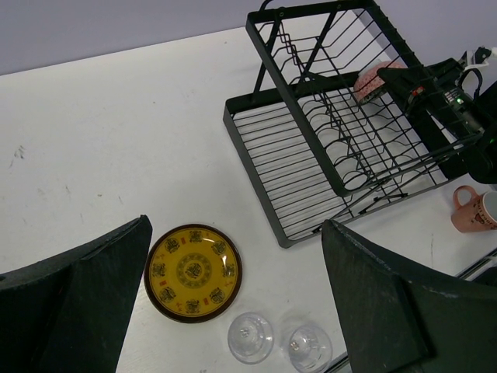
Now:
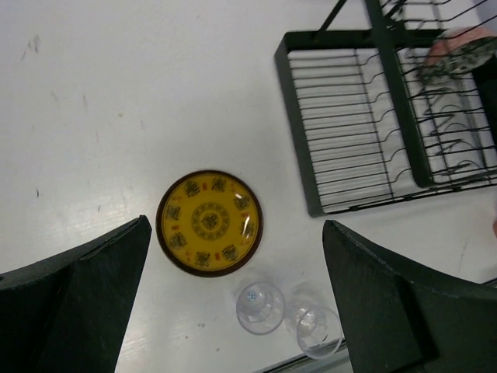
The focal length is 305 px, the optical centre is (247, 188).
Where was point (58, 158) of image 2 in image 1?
[50, 243]
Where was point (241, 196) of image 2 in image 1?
[218, 243]
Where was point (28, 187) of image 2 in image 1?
hidden
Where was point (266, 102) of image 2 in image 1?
[224, 158]
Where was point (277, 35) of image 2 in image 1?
[222, 103]
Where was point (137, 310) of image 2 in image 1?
[139, 369]
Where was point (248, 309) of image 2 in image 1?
[244, 345]
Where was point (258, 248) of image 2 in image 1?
[241, 285]
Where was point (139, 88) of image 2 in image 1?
[113, 170]
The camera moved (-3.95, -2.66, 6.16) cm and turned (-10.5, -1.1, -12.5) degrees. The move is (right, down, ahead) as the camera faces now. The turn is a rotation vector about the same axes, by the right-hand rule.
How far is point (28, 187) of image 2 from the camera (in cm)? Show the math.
In image 1: hidden, so can't triangulate
Depth ≈ 40.0 cm
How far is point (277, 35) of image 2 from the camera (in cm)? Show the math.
In image 1: (222, 103)
Lens distortion: small
Without the rotation = (222, 103) rotated by (10.5, 1.1, 12.5) degrees = (253, 36)
Shift in x = 253 - 277 = -24 px
Pixels from centre = 253 - 247 = 6 px
Depth = (focal length * move right - pixels from centre * move ahead) / shift = (305 * (-3.95) - 6 * 6.16) / (-24) = (-1204.75 - 36.96) / (-24) = -1241.71 / (-24) = 51.7 cm
